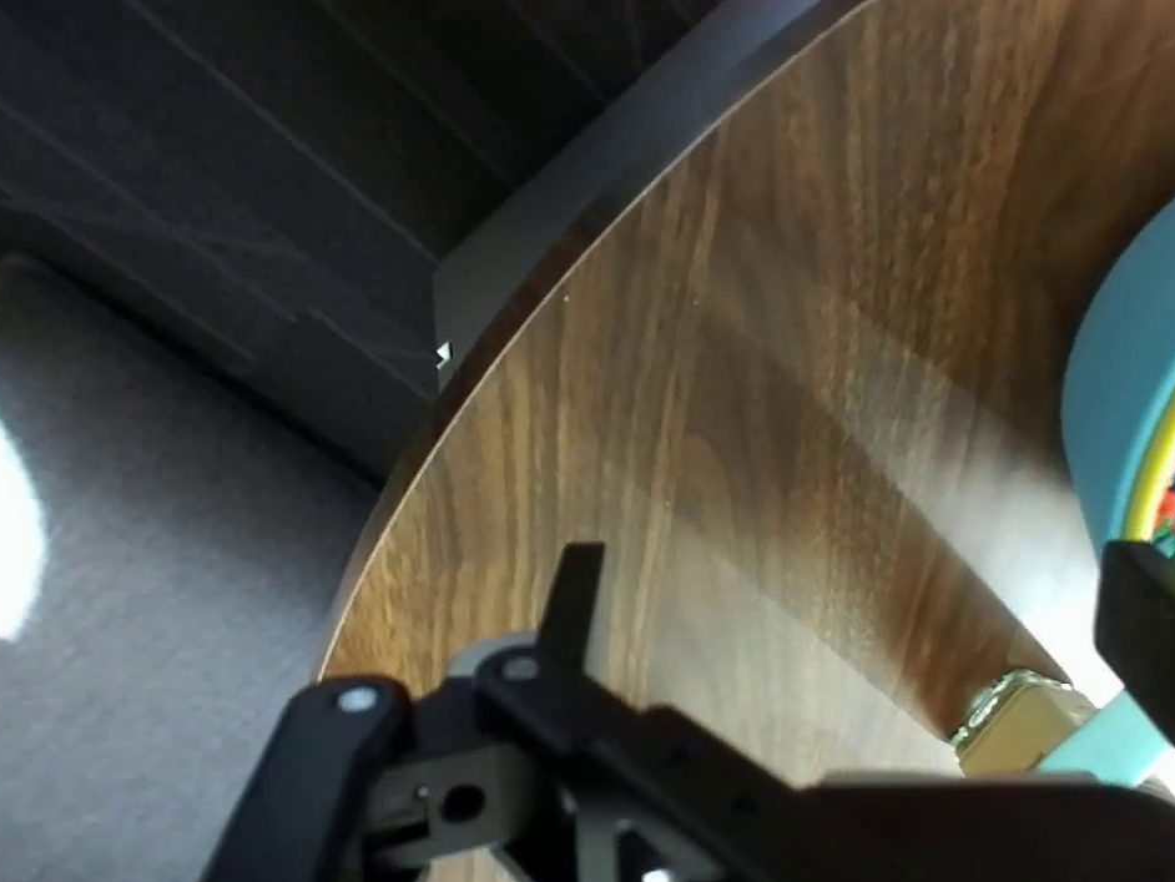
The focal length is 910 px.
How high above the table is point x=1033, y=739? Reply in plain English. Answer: It's 3.2 cm up.
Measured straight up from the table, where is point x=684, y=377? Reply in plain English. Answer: Its height is 0.0 cm.
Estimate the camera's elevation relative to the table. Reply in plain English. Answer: The camera is at 20.5 cm.
